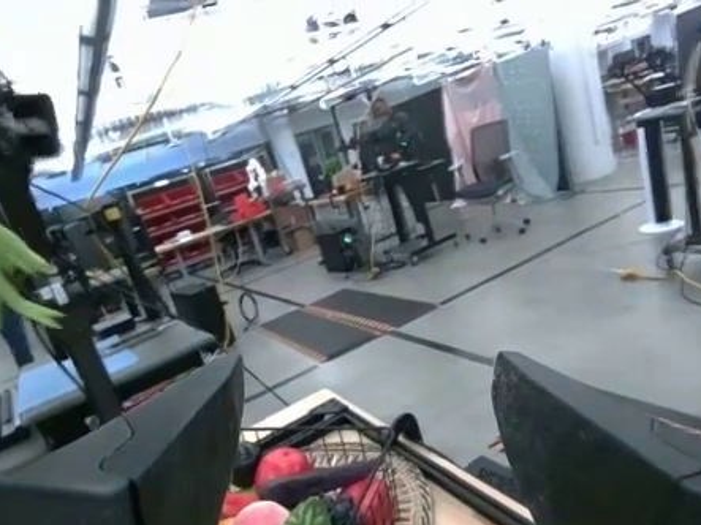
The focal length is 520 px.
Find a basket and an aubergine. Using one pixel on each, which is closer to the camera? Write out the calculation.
Basket: at (336, 445), depth ≈ 91.2 cm
Aubergine: at (287, 491), depth ≈ 64.5 cm
Depths: 64.5 < 91.2
Closer: aubergine
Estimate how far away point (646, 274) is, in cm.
354.0
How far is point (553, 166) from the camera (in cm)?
586.4
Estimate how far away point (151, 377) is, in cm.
131.9
